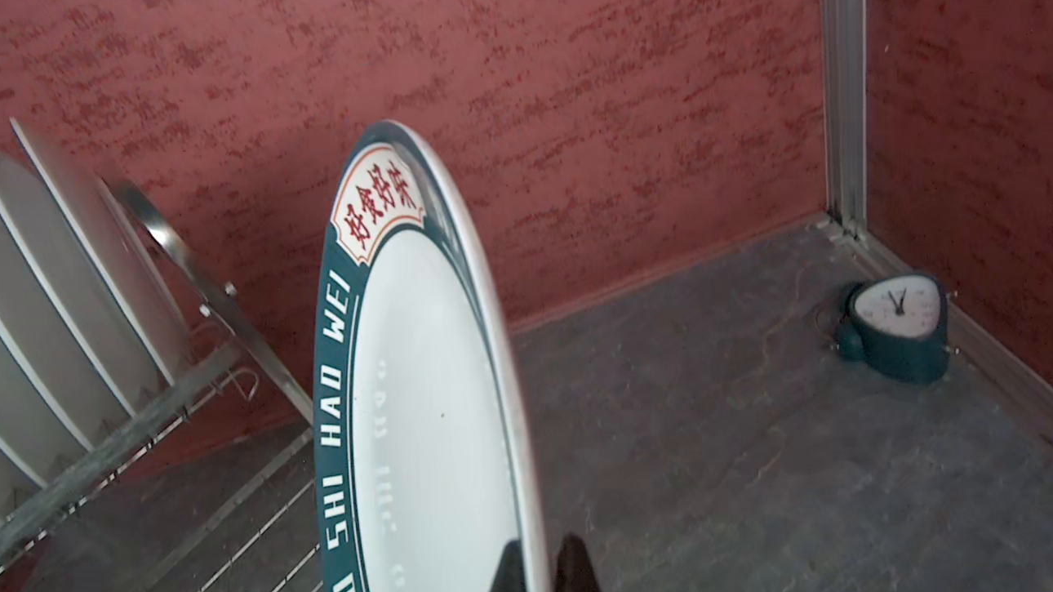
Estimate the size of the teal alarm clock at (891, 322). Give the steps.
Physical size ~ 8.7 cm
Opposite edges: (891, 278), (891, 377)
Size in pixels = 377 - 278 = 99 px
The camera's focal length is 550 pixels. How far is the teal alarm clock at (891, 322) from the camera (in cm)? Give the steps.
Distance = focal length * physical size / size in pixels = 550 * 8.7 / 99 = 48.3 cm
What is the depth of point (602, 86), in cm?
61.4
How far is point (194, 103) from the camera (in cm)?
56.2
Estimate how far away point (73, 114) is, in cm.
55.4
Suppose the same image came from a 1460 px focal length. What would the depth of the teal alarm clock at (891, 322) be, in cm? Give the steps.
Distance = focal length * physical size / size in pixels = 1460 * 8.7 / 99 = 128.3 cm
